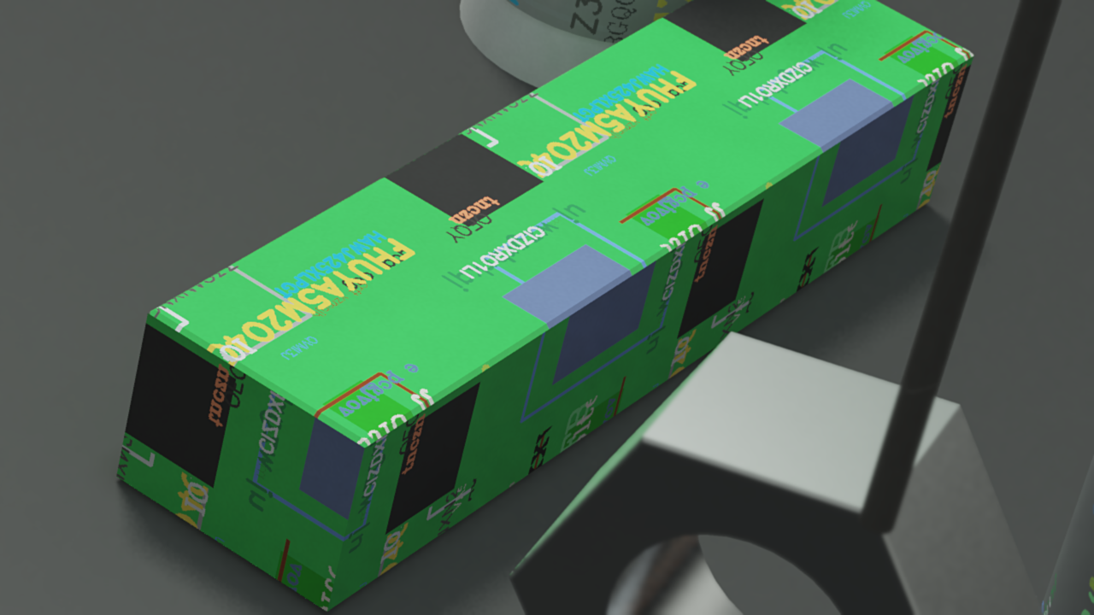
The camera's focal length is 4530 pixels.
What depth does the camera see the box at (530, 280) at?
80.3 centimeters
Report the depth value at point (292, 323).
77.7 centimeters
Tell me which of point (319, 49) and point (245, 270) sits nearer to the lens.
point (245, 270)
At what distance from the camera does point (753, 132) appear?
85.8 centimeters
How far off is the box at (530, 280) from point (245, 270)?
5.2 centimeters
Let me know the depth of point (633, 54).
87.3 centimeters
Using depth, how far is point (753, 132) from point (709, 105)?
1.1 centimeters
